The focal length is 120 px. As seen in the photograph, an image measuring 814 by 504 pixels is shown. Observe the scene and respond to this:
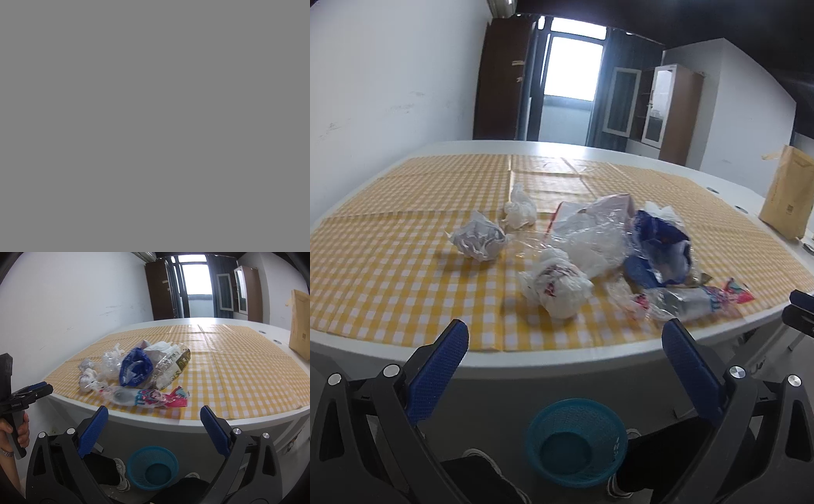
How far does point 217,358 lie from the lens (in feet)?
1.059

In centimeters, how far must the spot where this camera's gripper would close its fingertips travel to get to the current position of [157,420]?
6.7

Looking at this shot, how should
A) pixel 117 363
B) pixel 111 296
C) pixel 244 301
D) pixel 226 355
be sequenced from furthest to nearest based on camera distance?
pixel 244 301 > pixel 111 296 > pixel 226 355 > pixel 117 363

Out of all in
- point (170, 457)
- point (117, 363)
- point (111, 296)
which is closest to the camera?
point (117, 363)

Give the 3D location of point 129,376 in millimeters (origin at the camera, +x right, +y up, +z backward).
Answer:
(-49, -2, -236)

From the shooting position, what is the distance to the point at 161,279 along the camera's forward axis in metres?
1.842

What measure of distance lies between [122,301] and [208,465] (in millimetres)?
1897

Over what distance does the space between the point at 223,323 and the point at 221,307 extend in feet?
8.532

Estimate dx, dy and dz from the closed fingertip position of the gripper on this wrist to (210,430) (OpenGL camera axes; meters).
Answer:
(0.048, -0.011, 0.043)

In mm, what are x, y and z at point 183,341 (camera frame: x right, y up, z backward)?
(128, 146, -489)

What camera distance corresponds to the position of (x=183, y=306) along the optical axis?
2.953 meters

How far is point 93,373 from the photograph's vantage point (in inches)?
11.57

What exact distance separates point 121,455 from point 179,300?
3533 millimetres

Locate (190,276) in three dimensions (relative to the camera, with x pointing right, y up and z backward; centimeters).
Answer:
(108.8, 293.6, -248.1)

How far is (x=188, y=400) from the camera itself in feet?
0.688

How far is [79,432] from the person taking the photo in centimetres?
6.9

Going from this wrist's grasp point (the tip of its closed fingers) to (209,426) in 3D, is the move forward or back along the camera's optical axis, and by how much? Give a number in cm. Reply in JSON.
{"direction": "back", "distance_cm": 3.8}

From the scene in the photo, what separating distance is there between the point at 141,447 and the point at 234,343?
93.5cm

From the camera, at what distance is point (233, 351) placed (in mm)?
341

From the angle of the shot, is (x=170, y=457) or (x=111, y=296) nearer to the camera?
(x=170, y=457)

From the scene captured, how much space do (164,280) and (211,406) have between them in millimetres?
2564

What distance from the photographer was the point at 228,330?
1.902 ft

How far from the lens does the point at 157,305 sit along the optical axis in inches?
86.98

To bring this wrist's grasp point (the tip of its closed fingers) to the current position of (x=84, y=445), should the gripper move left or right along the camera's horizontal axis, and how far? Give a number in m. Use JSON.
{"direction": "left", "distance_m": 0.051}

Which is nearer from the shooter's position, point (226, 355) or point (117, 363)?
point (117, 363)

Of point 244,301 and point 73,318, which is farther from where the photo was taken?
point 244,301

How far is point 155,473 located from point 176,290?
3650 millimetres
